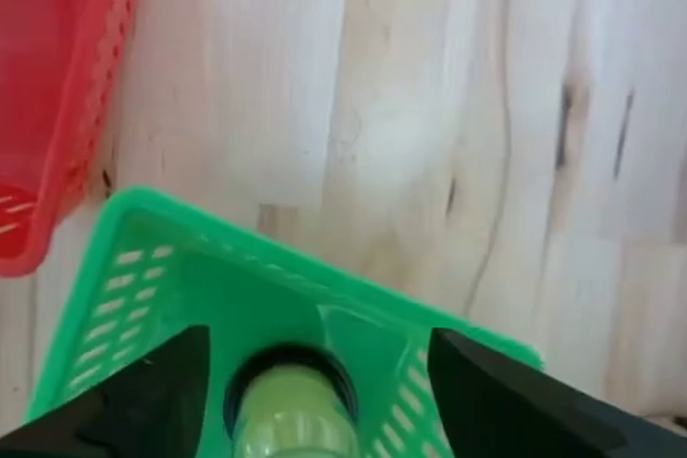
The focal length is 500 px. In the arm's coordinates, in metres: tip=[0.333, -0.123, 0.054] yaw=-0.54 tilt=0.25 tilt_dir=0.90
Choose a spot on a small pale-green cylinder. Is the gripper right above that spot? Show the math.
Small pale-green cylinder: at (285, 431)
Going straight down, the gripper lands at: (299, 299)
Error right in the image: about -0.008 m
Error up in the image: about -0.024 m
Image right, in the arm's axes = (cos(yaw), sin(yaw)) = (cos(-0.54), sin(-0.54)) = (0.858, -0.514)
Image up, in the arm's axes = (-sin(yaw), cos(yaw)) = (0.514, 0.858)
Move = error right * image right + error up * image up = -0.008 * (0.858, -0.514) + (-0.024) * (0.514, 0.858) = (-0.019, -0.016) m
Target = tip + move = (0.333, -0.123) + (-0.019, -0.016) = (0.314, -0.139) m
Length of the move = sqrt((-0.019)^2 + (-0.016)^2) = 0.025 m
Lined up (within 0.02 m)? 0.025 >= 0.02, so no
